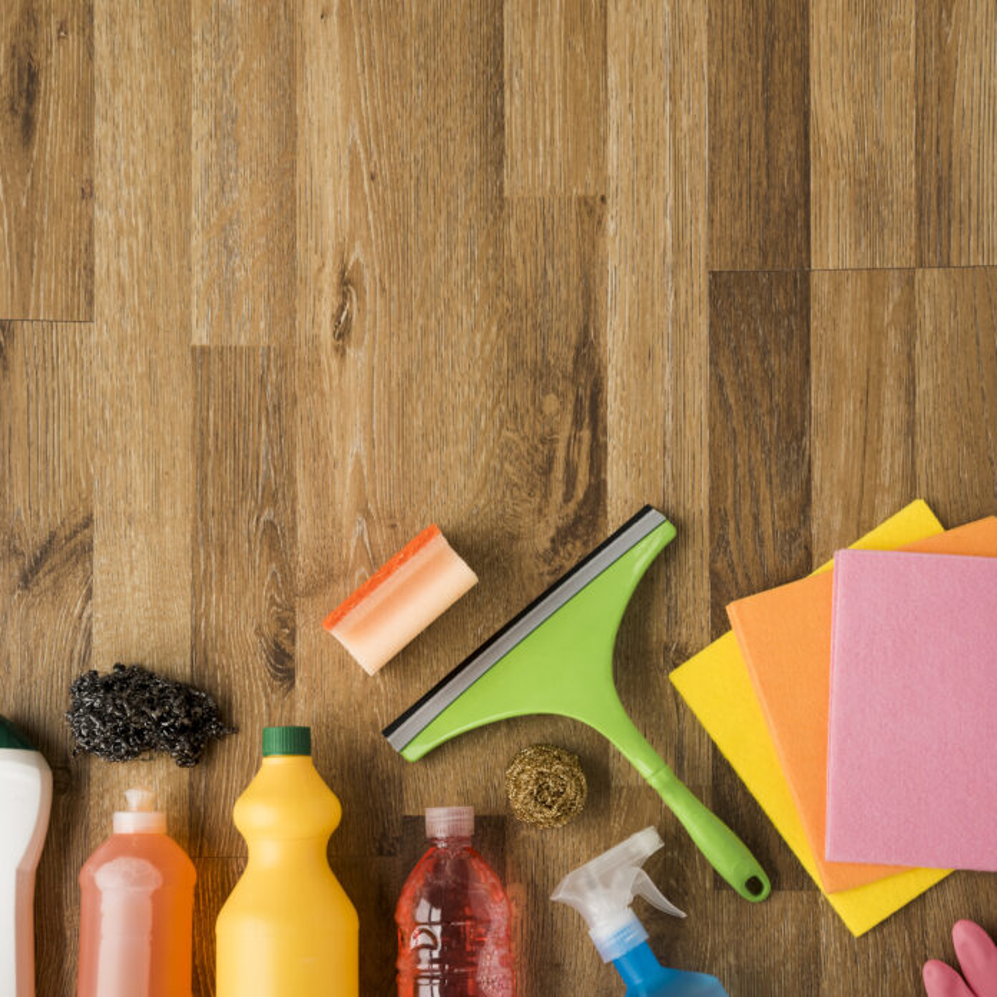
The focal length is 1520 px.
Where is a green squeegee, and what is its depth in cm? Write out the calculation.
Pixel: (576, 684)
Edge pixels: (513, 620), (768, 893)
Size in pixels = sqrt((768 - 513)**2 + (893 - 620)**2) = 374 px
Actual size ~ 24.1 cm
Distance = focal length * actual size / size in pixels = 1520 * 24.1 / 374 = 97.9 cm
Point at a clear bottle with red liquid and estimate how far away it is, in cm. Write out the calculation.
Pixel: (454, 917)
Edge pixels: (447, 807), (459, 996)
Size in pixels = sqrt((459 - 447)**2 + (996 - 807)**2) = 189 px
Actual size ~ 12.1 cm
Distance = focal length * actual size / size in pixels = 1520 * 12.1 / 189 = 97.3 cm
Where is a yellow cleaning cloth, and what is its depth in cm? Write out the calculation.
Pixel: (757, 749)
Edge pixels: (817, 569), (855, 934)
Size in pixels = sqrt((855 - 817)**2 + (934 - 569)**2) = 367 px
Actual size ~ 24.0 cm
Distance = focal length * actual size / size in pixels = 1520 * 24.0 / 367 = 99.4 cm
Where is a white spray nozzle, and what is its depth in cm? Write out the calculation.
Pixel: (616, 893)
Edge pixels: (596, 947), (645, 828)
Size in pixels = sqrt((645 - 596)**2 + (947 - 828)**2) = 129 px
Actual size ~ 8.1 cm
Distance = focal length * actual size / size in pixels = 1520 * 8.1 / 129 = 95.4 cm
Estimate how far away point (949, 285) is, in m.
1.021
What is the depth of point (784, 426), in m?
1.019
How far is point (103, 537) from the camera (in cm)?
102.1
